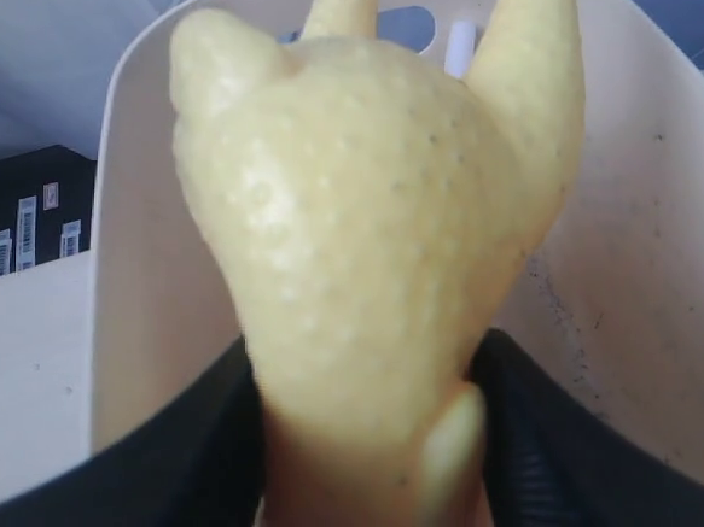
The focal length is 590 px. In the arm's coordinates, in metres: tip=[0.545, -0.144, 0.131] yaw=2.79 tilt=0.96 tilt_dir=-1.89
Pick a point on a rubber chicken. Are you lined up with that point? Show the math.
Rubber chicken: pixel (371, 192)
Where the gripper would land if lowered straight down: (379, 368)
Gap right in the picture ≈ 0.001 m
Gap up in the picture ≈ 0.004 m
Picture right, in the arm's axes = (cos(yaw), sin(yaw)) = (cos(2.79), sin(2.79)) = (-0.939, 0.344)
Picture up, in the arm's axes = (-sin(yaw), cos(yaw)) = (-0.344, -0.939)
Move = gap right * picture right + gap up * picture up = 0.001 * (-0.939, 0.344) + 0.004 * (-0.344, -0.939) = (-0.002, -0.003) m
New position = tip + move = (0.545, -0.144) + (-0.002, -0.003) = (0.543, -0.147) m
Distance to move = sqrt((-0.002)^2 + (-0.003)^2) = 0.004 m
Lined up (within 0.02 m)? 0.004 < 0.02, so yes
